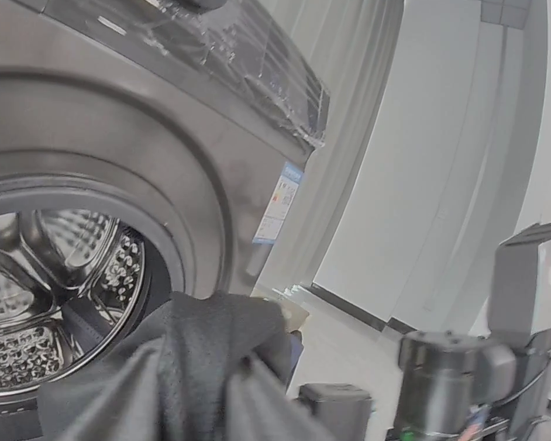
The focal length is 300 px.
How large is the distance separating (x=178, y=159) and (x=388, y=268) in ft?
7.84

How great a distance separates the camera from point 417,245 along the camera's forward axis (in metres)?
2.32

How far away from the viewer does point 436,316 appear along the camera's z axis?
2292 mm

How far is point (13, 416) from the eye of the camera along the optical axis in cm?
23.6

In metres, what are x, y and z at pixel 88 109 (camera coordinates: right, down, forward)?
(-0.117, -0.071, 0.160)

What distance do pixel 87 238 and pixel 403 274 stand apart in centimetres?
230.9

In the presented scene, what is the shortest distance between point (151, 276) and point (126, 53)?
25.5cm

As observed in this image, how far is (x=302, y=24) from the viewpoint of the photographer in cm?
115.5

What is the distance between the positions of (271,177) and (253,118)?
89 mm

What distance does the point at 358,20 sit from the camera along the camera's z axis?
5.288ft

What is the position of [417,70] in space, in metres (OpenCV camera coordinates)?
(1.248, -1.190, 2.347)

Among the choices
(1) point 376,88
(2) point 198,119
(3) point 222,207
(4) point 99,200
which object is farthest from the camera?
(1) point 376,88

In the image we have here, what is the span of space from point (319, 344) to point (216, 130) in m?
1.67

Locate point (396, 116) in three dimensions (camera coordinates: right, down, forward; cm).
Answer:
(102.0, -80.7, 240.5)

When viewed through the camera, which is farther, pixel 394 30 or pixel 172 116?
pixel 394 30

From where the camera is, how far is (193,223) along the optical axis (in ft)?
0.96

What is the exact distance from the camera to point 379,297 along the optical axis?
7.879ft

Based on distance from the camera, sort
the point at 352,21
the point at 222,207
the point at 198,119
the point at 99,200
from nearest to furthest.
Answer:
the point at 99,200
the point at 198,119
the point at 222,207
the point at 352,21

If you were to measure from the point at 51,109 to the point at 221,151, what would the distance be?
155 millimetres

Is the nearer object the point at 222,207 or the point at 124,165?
the point at 124,165

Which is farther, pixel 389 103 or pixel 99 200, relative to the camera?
pixel 389 103

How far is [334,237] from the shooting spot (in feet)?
8.36

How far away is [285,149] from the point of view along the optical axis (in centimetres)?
36.3
